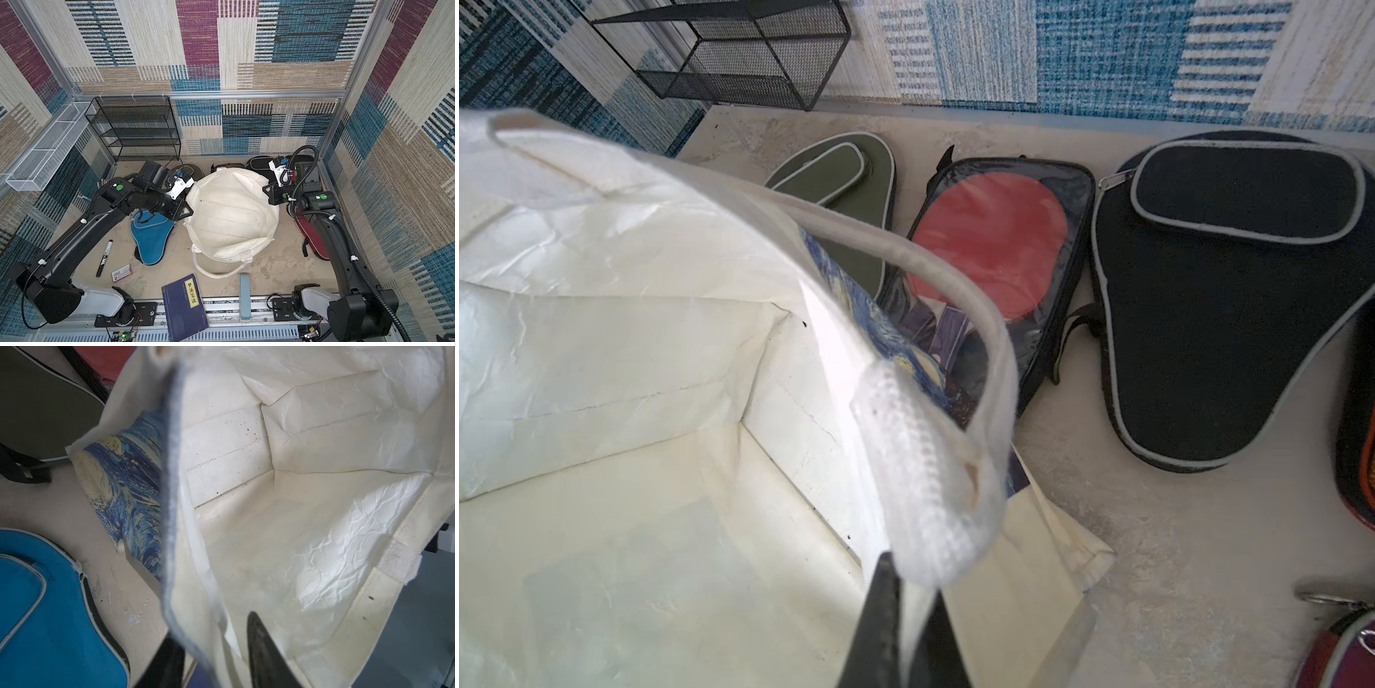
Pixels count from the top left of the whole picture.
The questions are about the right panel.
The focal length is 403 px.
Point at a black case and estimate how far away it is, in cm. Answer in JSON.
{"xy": [1236, 298], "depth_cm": 30.2}
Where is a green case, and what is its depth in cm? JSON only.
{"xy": [825, 179], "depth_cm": 52.6}
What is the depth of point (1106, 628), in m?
0.281
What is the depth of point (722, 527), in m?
0.333
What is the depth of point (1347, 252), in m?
0.288
